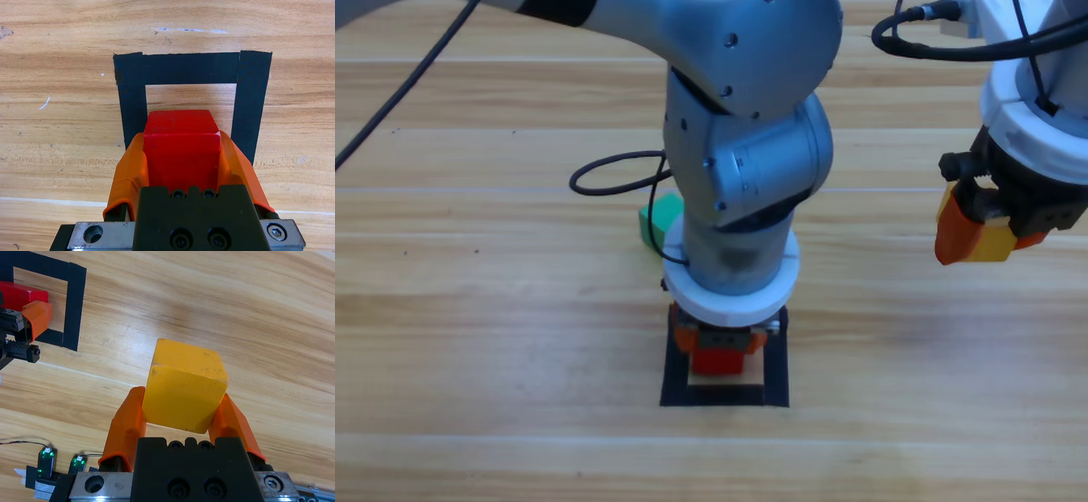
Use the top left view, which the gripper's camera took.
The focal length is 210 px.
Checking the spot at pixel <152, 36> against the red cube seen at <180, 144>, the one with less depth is the red cube seen at <180, 144>.
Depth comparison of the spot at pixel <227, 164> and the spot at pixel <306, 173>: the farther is the spot at pixel <306, 173>.
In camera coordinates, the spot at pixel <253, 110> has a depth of 14.4 centimetres.
